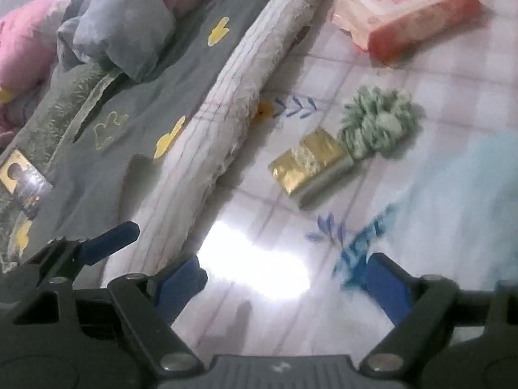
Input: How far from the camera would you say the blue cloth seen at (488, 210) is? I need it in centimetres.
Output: 18.8 centimetres
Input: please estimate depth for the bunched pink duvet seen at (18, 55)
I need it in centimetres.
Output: 77.0 centimetres
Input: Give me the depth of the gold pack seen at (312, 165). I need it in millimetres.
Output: 366 millimetres
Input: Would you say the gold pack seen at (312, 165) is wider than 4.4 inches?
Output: no
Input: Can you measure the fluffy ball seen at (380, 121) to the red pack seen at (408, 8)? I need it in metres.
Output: 0.178 metres
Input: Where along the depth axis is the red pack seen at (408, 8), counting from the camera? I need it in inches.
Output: 15.8 inches
